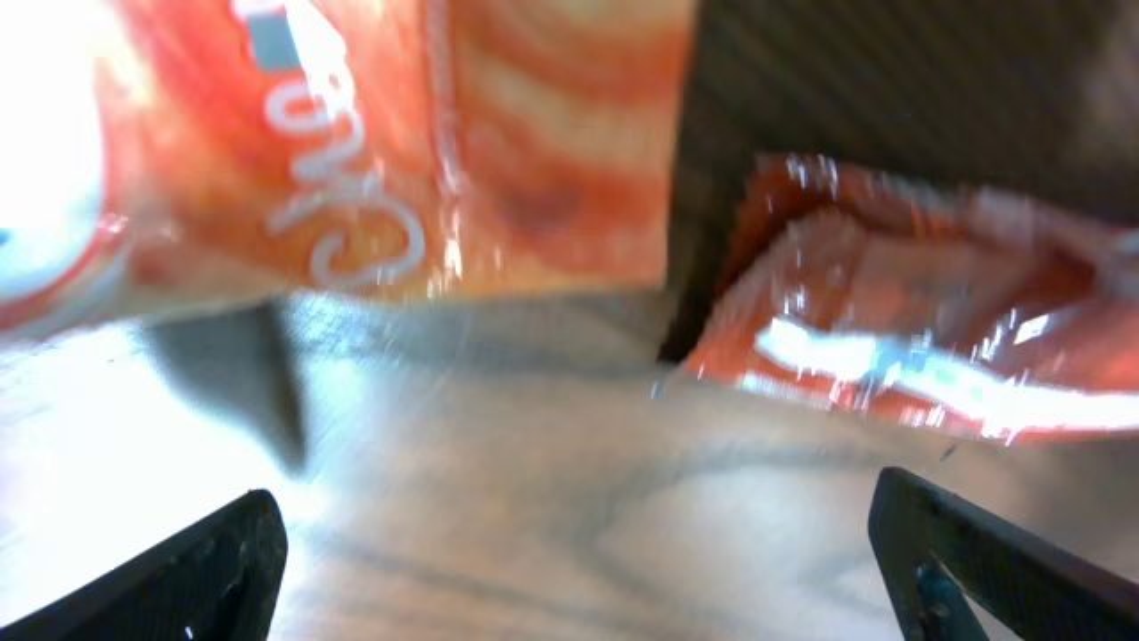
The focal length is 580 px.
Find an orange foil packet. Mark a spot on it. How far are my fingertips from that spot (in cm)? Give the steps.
Where the fingertips would meet: pixel (563, 530), depth ~ 9.5 cm
Orange foil packet: pixel (928, 308), depth ~ 9.1 cm
Forward = object depth - fingertip depth = 9.1 - 9.5 = -0.4 cm
Right of the fingertips ~ 5.8 cm
Down from the fingertips ~ -3.6 cm
Total distance = sqrt(forward**2 + right**2 + down**2) = sqrt((-0.4)**2 + 5.8**2 + (-3.6)**2) = 6.8 cm
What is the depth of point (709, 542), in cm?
14.6
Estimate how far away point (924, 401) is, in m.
0.100
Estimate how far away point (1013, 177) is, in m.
0.105
